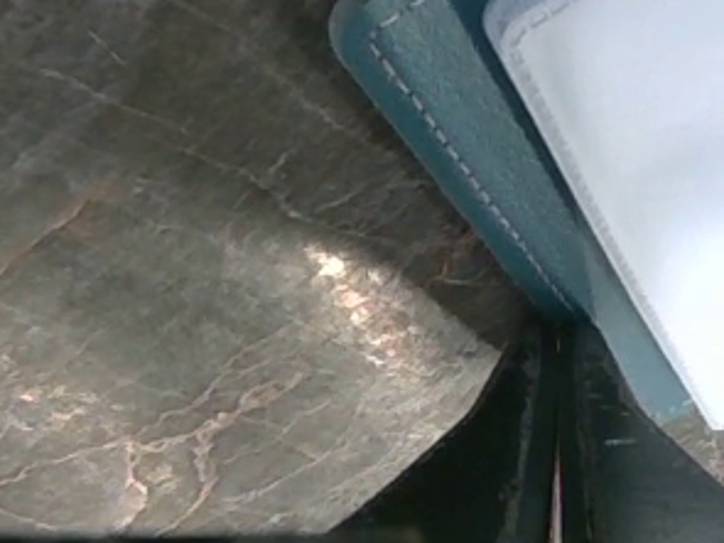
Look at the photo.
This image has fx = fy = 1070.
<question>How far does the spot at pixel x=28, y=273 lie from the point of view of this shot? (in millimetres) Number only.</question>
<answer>116</answer>
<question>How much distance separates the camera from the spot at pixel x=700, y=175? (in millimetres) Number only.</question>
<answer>115</answer>
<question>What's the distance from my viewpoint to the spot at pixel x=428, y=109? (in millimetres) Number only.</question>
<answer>106</answer>
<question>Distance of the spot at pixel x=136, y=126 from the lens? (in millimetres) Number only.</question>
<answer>105</answer>
